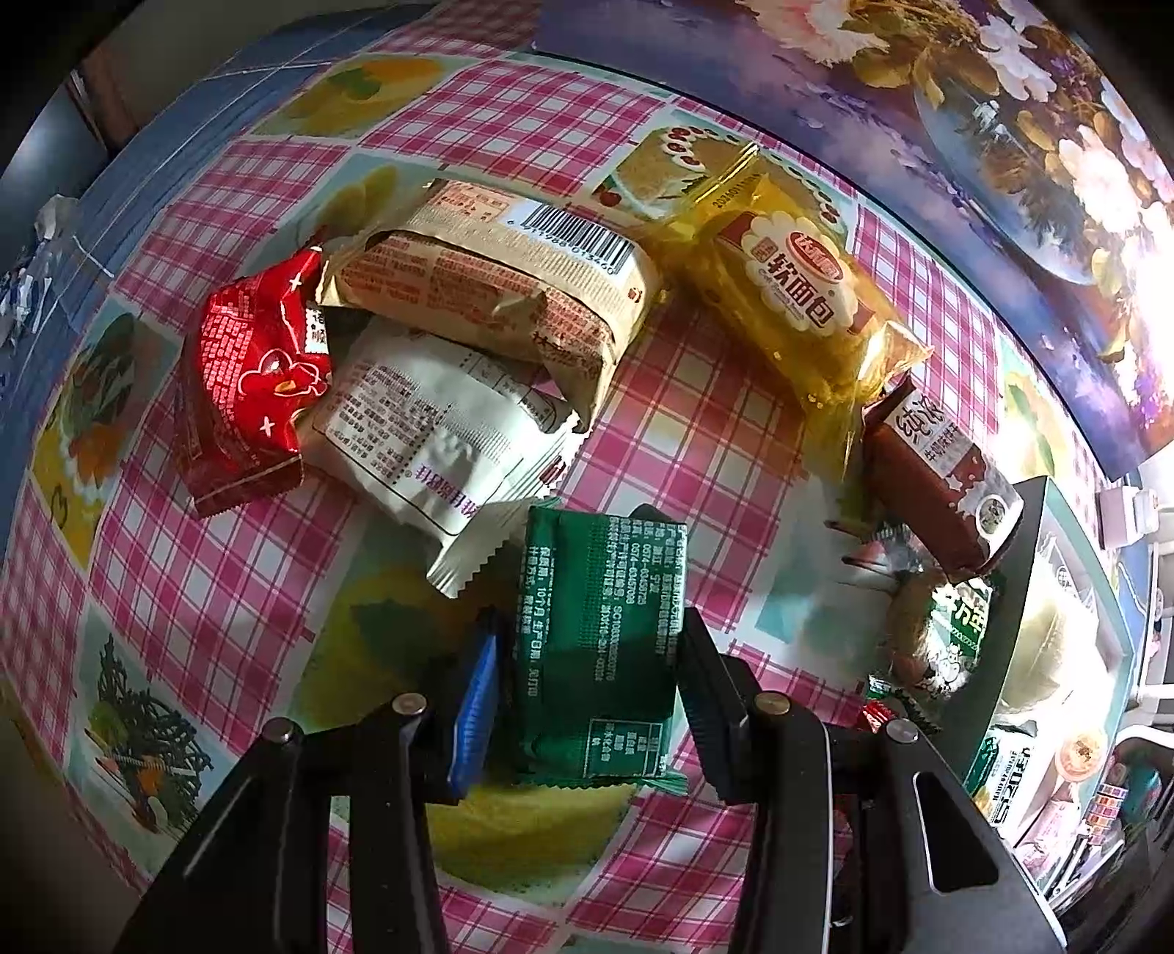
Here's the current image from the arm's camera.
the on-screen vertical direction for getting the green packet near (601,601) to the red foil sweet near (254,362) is up
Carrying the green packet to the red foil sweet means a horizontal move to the left in the frame.
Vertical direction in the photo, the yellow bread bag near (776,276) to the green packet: down.
